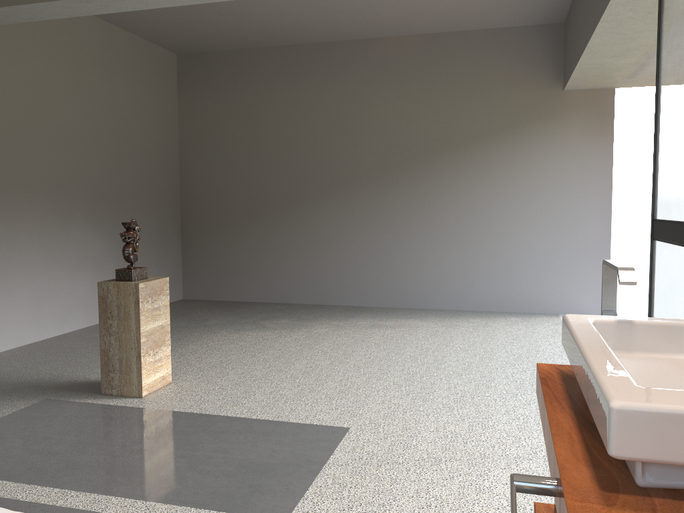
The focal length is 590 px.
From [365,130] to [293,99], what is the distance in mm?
928

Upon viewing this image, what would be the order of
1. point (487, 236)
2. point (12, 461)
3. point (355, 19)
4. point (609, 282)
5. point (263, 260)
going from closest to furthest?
1. point (609, 282)
2. point (12, 461)
3. point (355, 19)
4. point (487, 236)
5. point (263, 260)

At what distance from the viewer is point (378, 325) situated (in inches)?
224

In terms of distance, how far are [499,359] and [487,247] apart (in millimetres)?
2186

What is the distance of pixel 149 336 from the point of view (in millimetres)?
3628

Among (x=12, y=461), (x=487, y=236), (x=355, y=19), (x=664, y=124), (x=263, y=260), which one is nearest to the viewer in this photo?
(x=12, y=461)

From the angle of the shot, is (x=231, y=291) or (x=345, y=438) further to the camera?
(x=231, y=291)

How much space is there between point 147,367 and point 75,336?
2.07 m

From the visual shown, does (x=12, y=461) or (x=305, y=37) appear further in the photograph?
(x=305, y=37)

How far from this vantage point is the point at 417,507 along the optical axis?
7.39ft

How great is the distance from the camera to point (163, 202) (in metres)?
6.97

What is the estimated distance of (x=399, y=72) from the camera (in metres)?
6.50

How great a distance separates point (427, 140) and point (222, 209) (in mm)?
2584

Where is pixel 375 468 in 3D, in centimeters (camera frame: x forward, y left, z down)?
(259, -14, 95)

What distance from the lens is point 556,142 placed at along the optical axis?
613 centimetres

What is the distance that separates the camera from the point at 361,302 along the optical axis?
22.3 ft

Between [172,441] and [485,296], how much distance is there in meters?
4.28

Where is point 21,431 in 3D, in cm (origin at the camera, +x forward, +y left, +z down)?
(305, 165, 93)

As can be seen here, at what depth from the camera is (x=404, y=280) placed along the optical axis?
21.8ft

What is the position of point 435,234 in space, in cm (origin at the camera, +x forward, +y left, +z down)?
(653, -103, -18)

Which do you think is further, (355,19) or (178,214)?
(178,214)

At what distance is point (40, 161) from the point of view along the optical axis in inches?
201

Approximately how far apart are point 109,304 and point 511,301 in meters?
4.27
